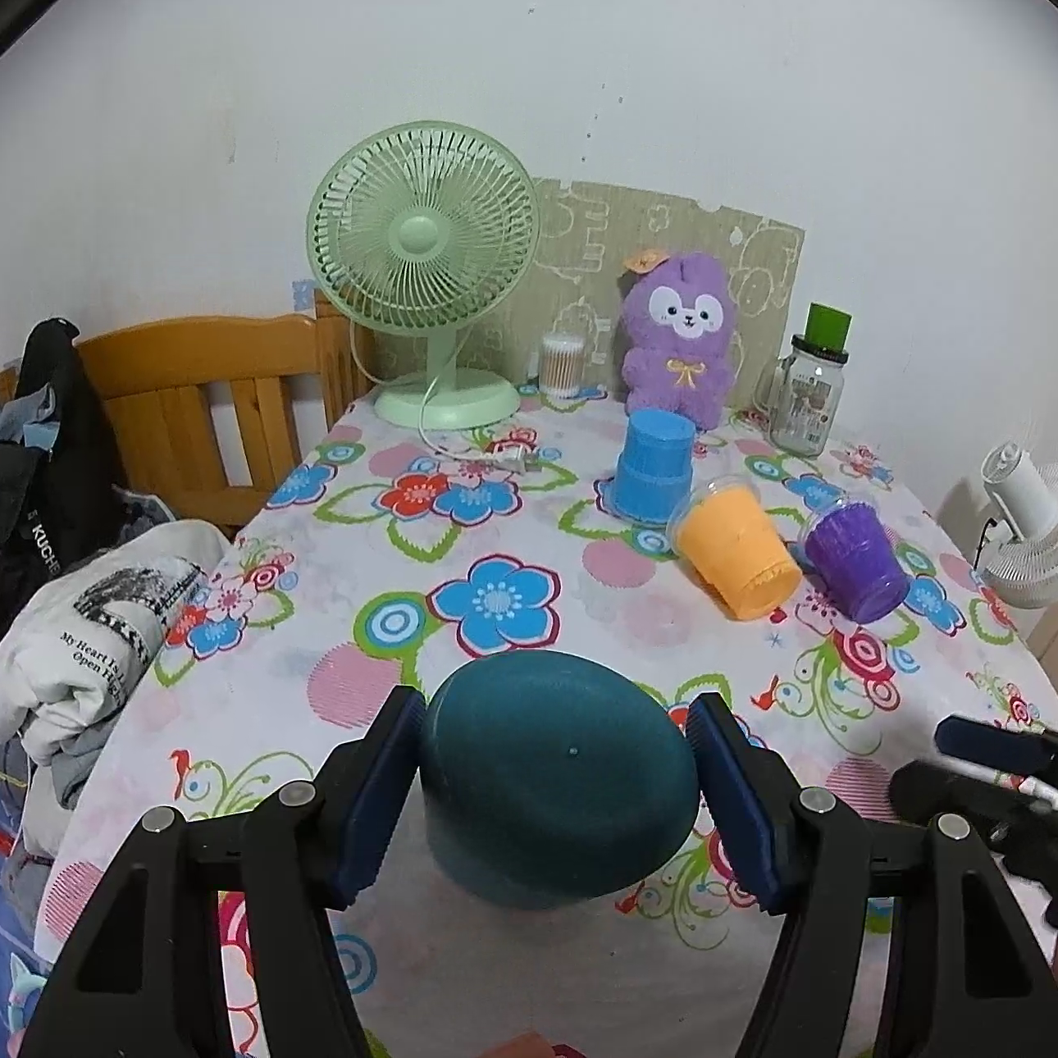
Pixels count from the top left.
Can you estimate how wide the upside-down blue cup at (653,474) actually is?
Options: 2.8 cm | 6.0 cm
6.0 cm
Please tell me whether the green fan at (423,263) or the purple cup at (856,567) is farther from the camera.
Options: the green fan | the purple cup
the green fan
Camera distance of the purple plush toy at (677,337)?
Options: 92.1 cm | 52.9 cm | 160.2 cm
52.9 cm
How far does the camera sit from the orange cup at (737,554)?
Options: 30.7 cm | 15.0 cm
30.7 cm
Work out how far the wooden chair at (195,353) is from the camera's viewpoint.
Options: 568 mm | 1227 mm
568 mm
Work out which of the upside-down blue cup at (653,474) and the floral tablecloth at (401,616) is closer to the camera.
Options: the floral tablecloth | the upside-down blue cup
the floral tablecloth
